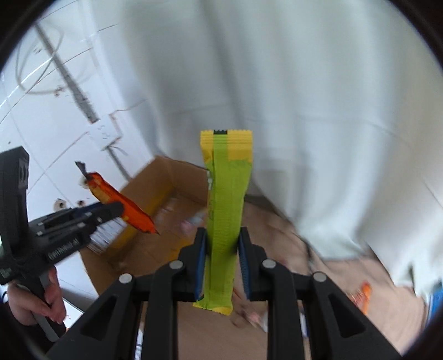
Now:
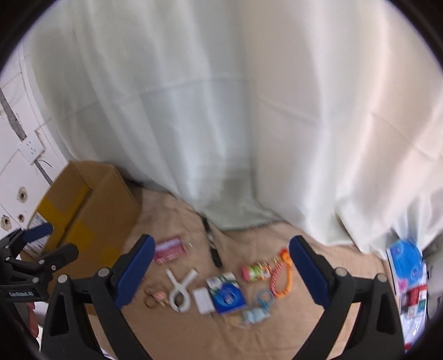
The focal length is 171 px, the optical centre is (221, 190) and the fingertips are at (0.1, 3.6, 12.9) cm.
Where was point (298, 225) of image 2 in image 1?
[388, 265]
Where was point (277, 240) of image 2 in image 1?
[363, 274]
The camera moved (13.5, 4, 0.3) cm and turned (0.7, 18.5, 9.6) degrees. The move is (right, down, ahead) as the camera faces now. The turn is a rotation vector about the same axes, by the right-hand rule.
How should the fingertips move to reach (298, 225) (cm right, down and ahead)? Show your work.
Same point in image 1: (388, 265)
Lens distortion: too large to triangulate
Depth by eye ≈ 26.7 cm
Right of the camera ≈ 13.1 cm
Down from the camera ≈ 6.0 cm
From the fingertips = (right, down, depth) − fingertips = (13.1, 6.0, 26.7) − (0.1, 3.6, 12.9) = (13.0, 2.4, 13.8) cm
If I closed now, would that point be between the fingertips? no
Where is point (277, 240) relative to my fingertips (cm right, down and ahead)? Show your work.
Same point in image 1: (363, 274)
Lens distortion: too large to triangulate
Depth by eye ≈ 33.4 cm
Right of the camera ≈ 11.6 cm
Down from the camera ≈ 10.4 cm
From the fingertips = (right, down, depth) − fingertips = (11.6, 10.4, 33.4) − (0.1, 3.6, 12.9) = (11.5, 6.8, 20.5) cm
If I closed now, would that point be between the fingertips? no
